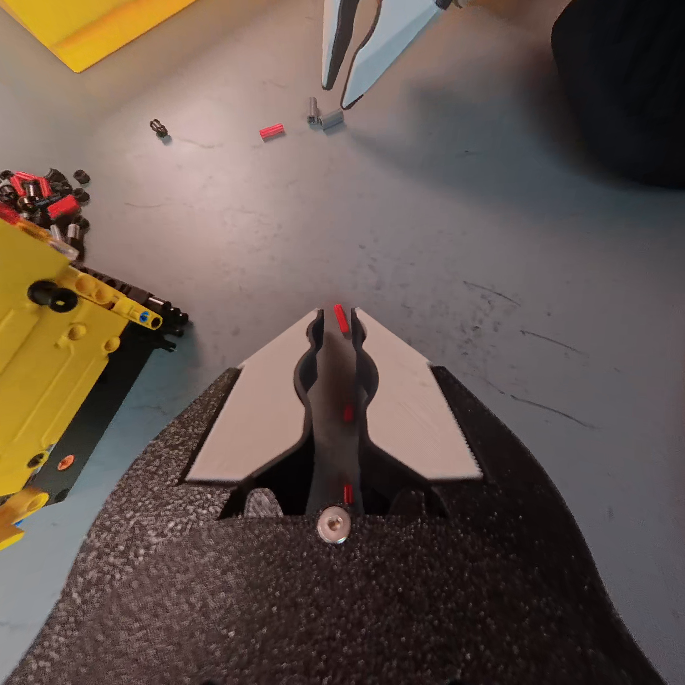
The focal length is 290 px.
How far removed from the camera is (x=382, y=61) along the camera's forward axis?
0.507 feet

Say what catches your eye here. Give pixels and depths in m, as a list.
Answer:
- small red pin [340,318]: 0.158 m
- yellow brick model [55,352]: 0.100 m

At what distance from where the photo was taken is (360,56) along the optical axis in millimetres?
154

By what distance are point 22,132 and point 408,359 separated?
0.295m

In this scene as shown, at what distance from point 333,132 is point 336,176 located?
3.6 cm

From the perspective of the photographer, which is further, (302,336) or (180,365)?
(180,365)

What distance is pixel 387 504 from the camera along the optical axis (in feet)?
0.451

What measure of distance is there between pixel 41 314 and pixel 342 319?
11.6 cm

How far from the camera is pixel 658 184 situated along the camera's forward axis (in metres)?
0.172

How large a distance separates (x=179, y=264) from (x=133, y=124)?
0.377 ft

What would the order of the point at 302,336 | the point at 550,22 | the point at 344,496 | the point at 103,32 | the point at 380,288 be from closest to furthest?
the point at 302,336
the point at 344,496
the point at 380,288
the point at 103,32
the point at 550,22

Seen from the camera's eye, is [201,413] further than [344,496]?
No

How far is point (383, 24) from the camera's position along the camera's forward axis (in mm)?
142

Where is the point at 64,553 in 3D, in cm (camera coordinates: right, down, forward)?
(-12.8, 9.7, 13.2)

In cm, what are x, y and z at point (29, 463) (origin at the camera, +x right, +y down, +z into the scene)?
(-11.5, 4.5, 10.6)

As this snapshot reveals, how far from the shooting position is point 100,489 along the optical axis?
139mm

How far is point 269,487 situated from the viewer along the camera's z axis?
6.5 centimetres

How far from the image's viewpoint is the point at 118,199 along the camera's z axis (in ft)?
0.593
